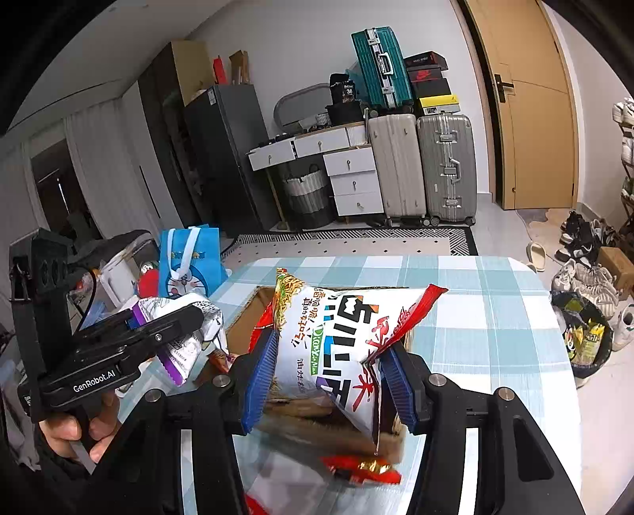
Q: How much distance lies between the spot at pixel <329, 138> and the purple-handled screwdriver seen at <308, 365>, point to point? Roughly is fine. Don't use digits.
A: Can't see any purple-handled screwdriver.
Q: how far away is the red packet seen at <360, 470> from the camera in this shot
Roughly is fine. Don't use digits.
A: One hundred sixty millimetres.
